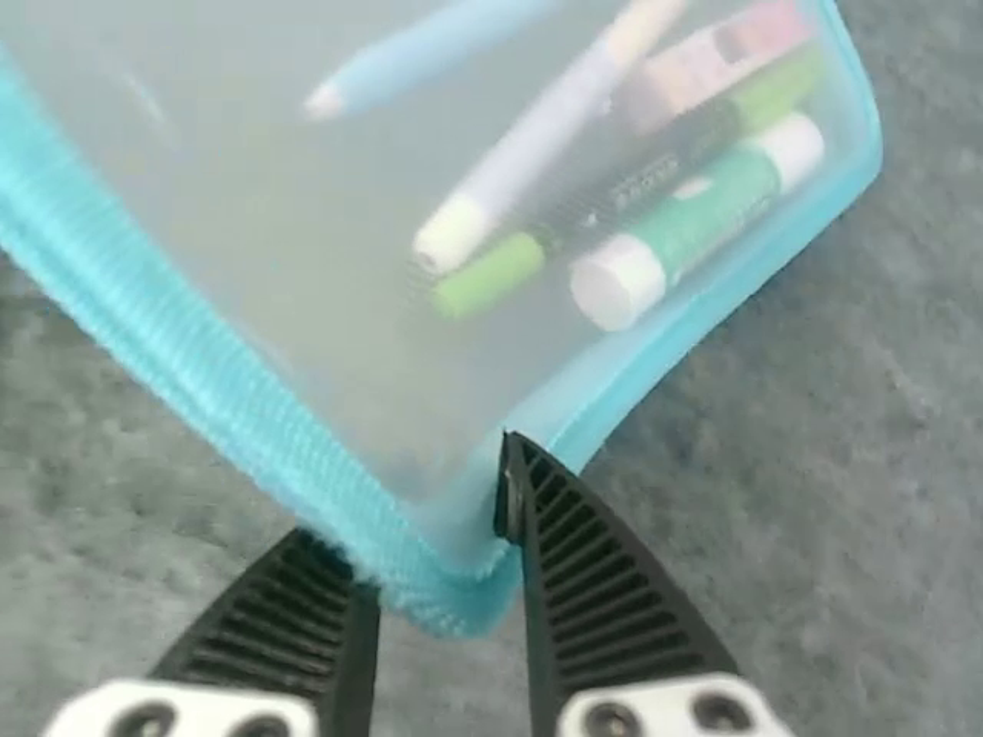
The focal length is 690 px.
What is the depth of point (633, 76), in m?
0.186
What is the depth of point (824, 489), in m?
0.193
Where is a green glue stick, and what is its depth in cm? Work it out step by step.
Position in the image: (622, 277)
Edge pixels: (676, 190), (721, 245)
Apparent size = sqrt((721 - 676)^2 + (245 - 190)^2) = 71 px
Real size ≈ 1.9 cm
Distance = focal length * real size / apparent size = 690 * 1.9 / 71 = 18.5 cm
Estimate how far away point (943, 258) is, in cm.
20.8
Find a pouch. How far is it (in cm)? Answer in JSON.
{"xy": [380, 234], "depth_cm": 15.1}
